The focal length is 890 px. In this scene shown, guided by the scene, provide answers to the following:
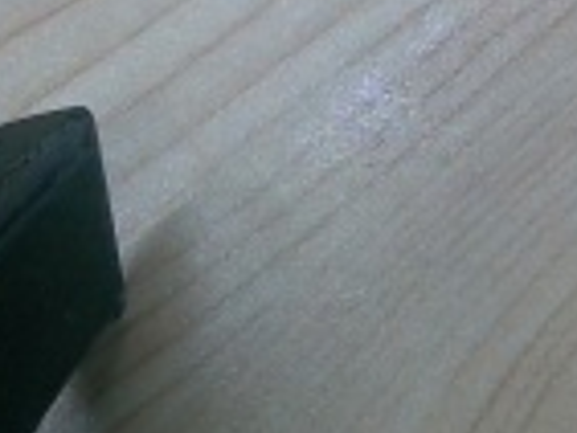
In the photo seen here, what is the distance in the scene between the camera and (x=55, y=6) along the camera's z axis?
4.62 inches

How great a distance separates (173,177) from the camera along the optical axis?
0.351ft

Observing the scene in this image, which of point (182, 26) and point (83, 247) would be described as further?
point (182, 26)

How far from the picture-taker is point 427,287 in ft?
0.318

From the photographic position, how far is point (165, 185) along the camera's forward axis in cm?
10.7

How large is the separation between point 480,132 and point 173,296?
39mm

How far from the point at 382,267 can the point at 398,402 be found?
0.048 ft

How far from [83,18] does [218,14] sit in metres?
0.017

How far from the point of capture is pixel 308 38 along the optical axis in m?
0.109

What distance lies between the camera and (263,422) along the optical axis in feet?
0.316

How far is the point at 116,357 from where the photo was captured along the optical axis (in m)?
0.102

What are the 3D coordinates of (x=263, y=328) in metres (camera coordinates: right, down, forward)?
(-0.002, 0.012, 0.099)

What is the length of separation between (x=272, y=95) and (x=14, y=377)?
0.152 feet

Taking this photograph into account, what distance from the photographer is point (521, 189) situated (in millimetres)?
98

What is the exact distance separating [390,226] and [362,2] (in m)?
0.029

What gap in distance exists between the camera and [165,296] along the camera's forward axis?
0.337ft

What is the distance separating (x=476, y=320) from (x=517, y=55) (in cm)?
3.3

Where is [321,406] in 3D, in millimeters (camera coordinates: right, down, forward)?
(4, 20, 96)

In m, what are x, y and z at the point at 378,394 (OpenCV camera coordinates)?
(0.010, 0.019, 0.095)
